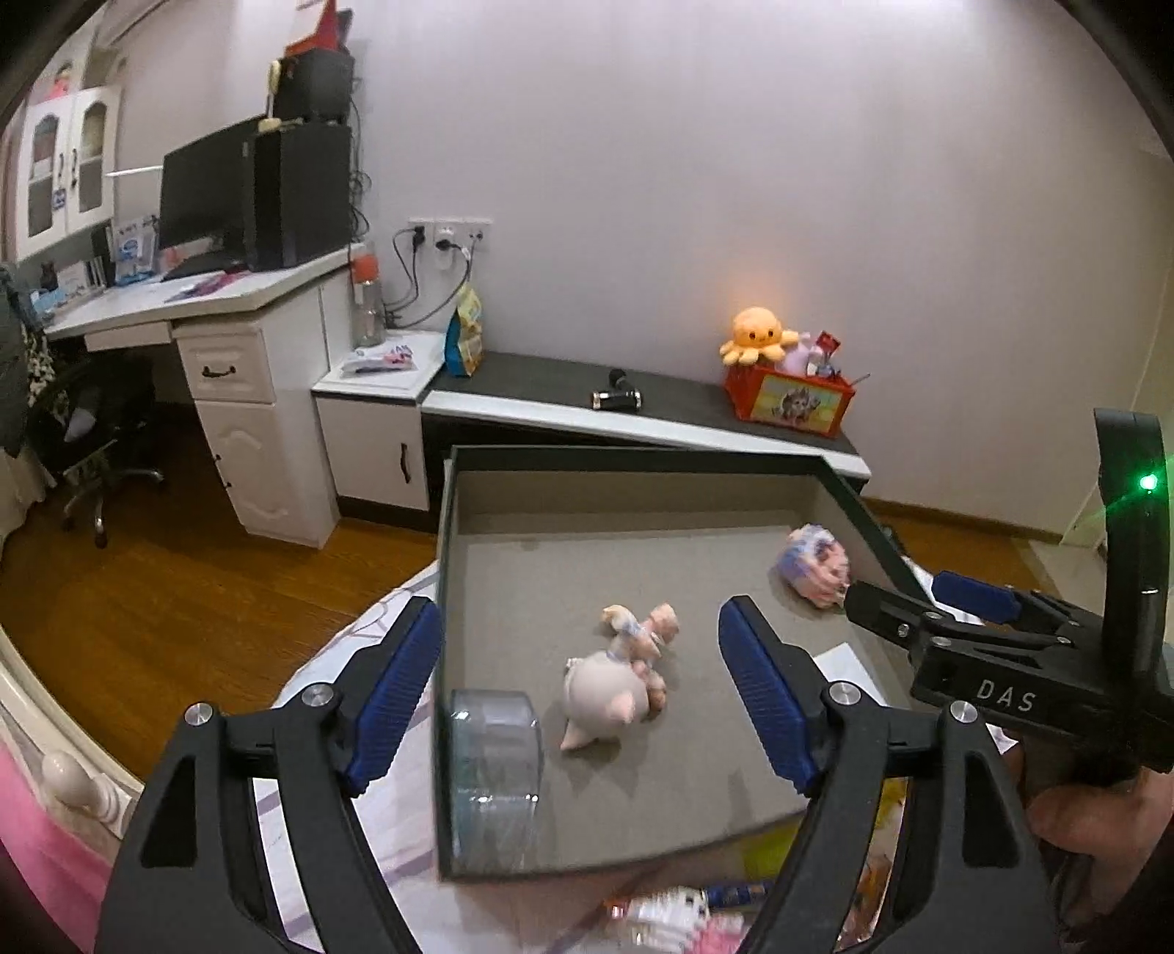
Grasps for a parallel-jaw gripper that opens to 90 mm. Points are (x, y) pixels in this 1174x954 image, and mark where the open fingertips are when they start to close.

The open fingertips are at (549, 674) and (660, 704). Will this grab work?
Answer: Yes

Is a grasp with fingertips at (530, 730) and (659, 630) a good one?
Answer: No

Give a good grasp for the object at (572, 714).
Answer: [[528, 666], [684, 682]]

